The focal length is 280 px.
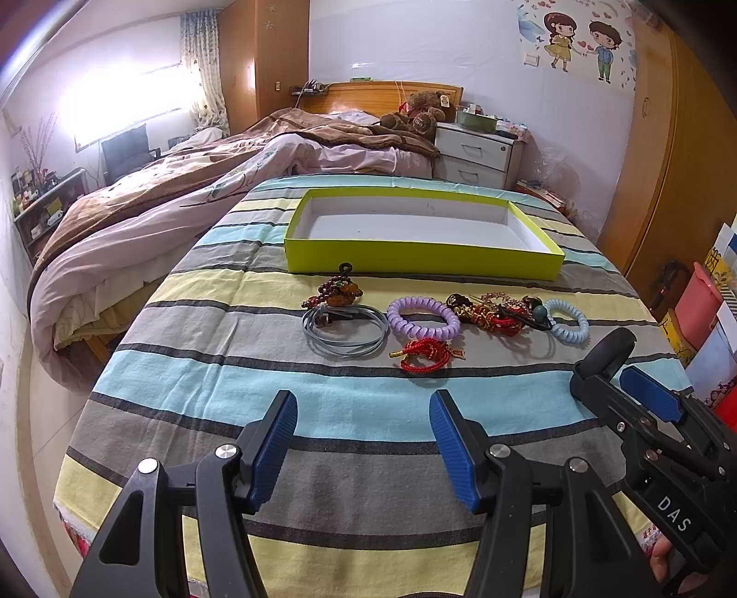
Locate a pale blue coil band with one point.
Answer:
(567, 327)

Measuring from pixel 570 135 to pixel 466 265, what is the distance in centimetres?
166.0

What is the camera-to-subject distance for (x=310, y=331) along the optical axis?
191 mm

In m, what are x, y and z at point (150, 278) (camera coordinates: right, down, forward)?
(-0.511, -0.104, 0.524)

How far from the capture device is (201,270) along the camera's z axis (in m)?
0.243

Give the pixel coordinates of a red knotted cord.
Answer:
(426,353)

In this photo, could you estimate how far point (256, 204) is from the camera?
0.380m

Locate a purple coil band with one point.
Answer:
[423, 319]

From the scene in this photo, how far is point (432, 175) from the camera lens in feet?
4.346

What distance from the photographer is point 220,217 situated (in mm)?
624

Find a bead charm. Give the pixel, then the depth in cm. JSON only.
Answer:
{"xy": [334, 295], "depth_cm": 19.7}

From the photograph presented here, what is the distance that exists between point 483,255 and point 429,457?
181mm

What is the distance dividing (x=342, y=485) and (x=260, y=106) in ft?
8.544

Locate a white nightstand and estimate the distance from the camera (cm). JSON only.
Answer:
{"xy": [477, 157], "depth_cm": 111.2}

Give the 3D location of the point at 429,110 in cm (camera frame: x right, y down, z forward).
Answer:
(33.5, -111.3, 115.3)

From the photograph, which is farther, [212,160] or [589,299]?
[212,160]

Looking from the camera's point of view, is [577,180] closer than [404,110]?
Yes

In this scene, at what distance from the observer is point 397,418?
0.151 m

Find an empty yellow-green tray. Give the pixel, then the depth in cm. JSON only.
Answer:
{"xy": [424, 265], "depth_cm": 24.4}

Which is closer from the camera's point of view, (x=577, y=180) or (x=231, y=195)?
(x=231, y=195)

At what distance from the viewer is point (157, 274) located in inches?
21.21

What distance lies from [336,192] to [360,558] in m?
0.369

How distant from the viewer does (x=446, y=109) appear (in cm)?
123.8
